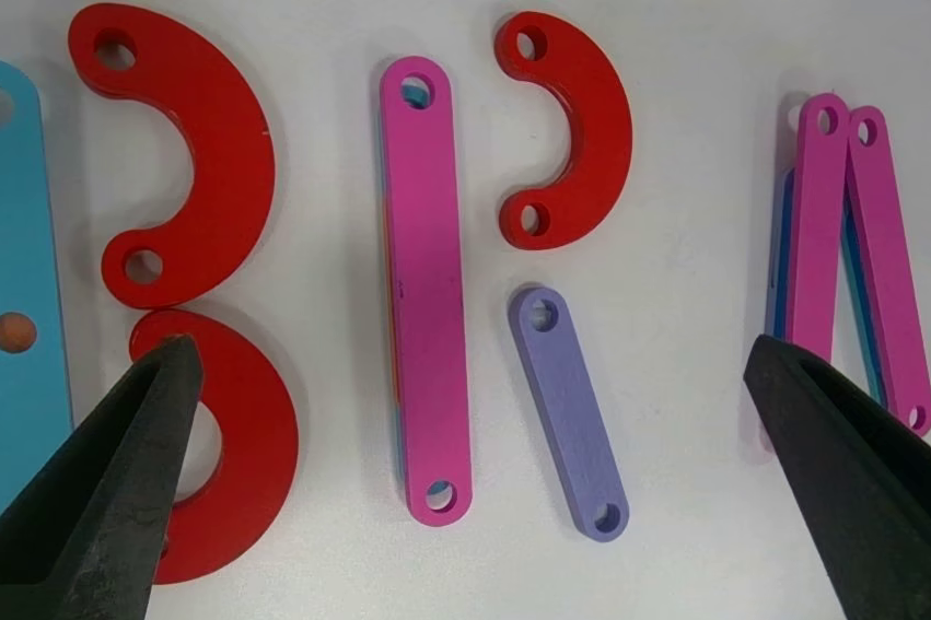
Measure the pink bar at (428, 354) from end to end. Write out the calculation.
Actual span ≈ 13.2 cm
Edges: (413, 57), (438, 525)
Span in the image = √((438 − 413)² + (525 − 57)²) = 469 px
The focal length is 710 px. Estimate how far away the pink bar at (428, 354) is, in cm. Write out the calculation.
Distance from the camera = focal length × actual span ÷ span in the image = 710 × 13.2 ÷ 469 = 20.0 cm
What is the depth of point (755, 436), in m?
0.260
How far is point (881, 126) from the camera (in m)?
0.251
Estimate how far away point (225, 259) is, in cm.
18.1
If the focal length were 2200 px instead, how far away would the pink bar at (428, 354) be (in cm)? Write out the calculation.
Distance from the camera = focal length × actual span ÷ span in the image = 2200 × 13.2 ÷ 469 = 61.9 cm
